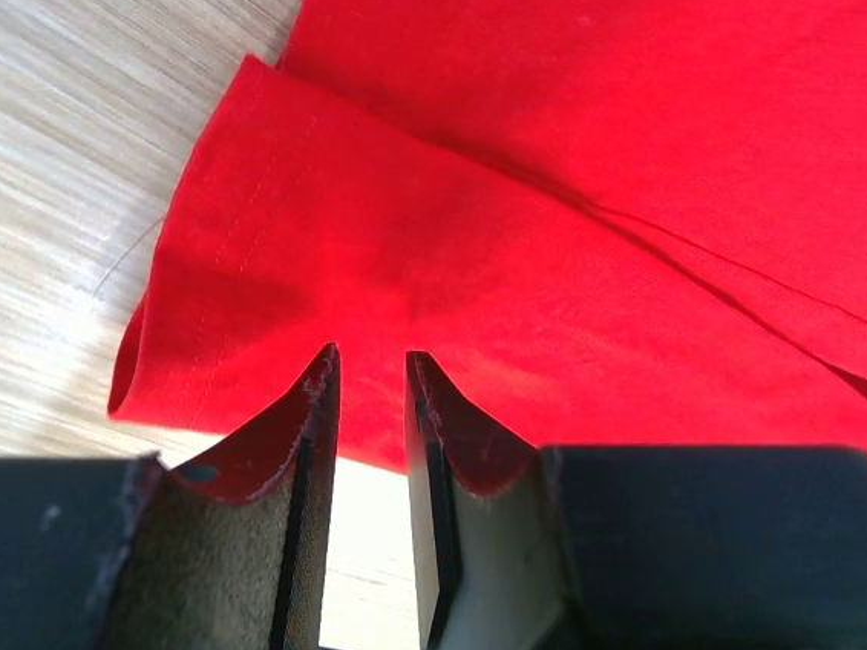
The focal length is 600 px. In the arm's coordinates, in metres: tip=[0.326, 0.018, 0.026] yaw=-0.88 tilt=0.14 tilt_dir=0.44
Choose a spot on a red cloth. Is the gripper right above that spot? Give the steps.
Red cloth: pixel (559, 155)
Where the gripper would land: (374, 337)
Gap right in the image ≈ 0.038 m
Gap up in the image ≈ 0.053 m
Image right, in the arm's axes = (cos(yaw), sin(yaw)) = (cos(-0.88), sin(-0.88)) = (0.637, -0.771)
Image up, in the arm's axes = (-sin(yaw), cos(yaw)) = (0.771, 0.637)
Move = gap right · image right + gap up · image up = 0.038 · (0.637, -0.771) + 0.053 · (0.771, 0.637) = (0.065, 0.004) m
New position = tip + move = (0.326, 0.018) + (0.065, 0.004) = (0.391, 0.022) m
Length of the move = √(0.065² + 0.004²) = 0.065 m
Lined up (within 0.02 m)? 0.065 ≥ 0.02, so no
